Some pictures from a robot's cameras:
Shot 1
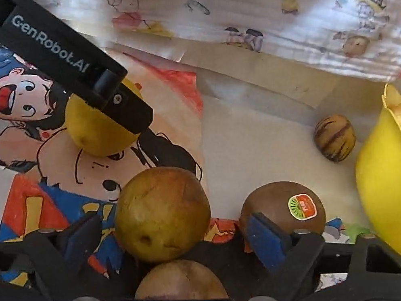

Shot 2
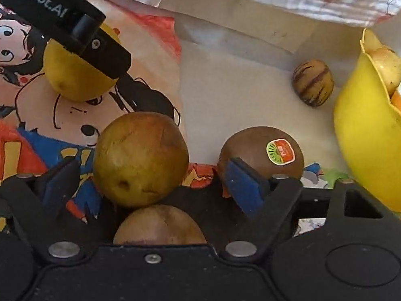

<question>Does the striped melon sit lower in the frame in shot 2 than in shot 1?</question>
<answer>No.</answer>
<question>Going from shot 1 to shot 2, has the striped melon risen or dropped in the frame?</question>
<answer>Risen.</answer>
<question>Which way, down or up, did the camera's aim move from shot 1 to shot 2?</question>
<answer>Down.</answer>
